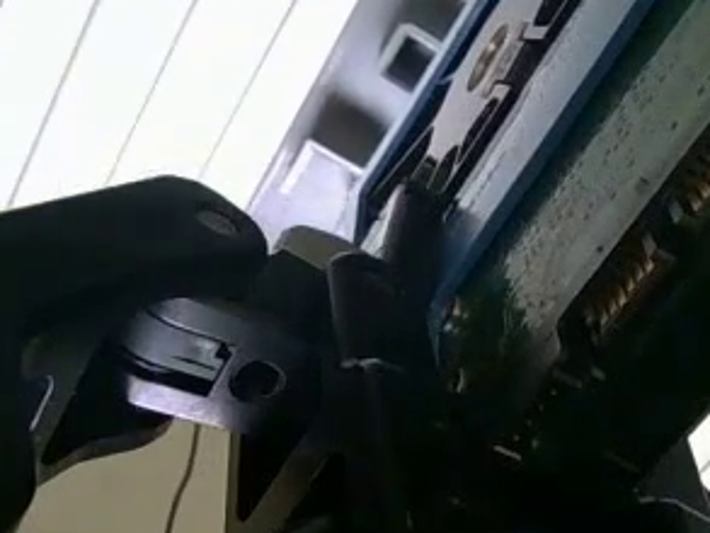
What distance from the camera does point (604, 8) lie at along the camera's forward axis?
0.369ft

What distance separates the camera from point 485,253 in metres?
0.119

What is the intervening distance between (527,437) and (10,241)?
2.12 inches

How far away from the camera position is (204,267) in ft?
0.331

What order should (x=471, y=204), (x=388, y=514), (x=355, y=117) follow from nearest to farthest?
(x=388, y=514) → (x=471, y=204) → (x=355, y=117)

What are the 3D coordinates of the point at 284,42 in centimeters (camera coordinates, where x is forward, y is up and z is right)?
(47.3, 10.8, -3.3)

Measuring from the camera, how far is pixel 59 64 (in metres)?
0.493

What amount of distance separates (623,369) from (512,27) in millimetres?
72

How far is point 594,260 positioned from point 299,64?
39.6 cm

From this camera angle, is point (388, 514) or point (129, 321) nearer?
point (388, 514)

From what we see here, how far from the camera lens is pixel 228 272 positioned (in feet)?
0.341

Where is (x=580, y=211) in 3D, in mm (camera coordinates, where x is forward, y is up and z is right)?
(103, 6, 25)

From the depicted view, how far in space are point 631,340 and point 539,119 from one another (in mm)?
36

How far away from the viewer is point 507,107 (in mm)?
137

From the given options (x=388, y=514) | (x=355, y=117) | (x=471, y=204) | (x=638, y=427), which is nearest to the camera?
(x=388, y=514)

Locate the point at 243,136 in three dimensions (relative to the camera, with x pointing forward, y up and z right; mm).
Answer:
(498, 65, -56)

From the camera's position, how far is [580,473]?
10.0 cm

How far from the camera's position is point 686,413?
96 mm

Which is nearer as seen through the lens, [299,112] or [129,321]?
[129,321]

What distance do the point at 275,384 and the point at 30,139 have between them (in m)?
0.443

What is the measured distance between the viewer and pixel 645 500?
10.2 centimetres

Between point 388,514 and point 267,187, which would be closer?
point 388,514

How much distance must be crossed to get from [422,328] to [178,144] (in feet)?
1.344
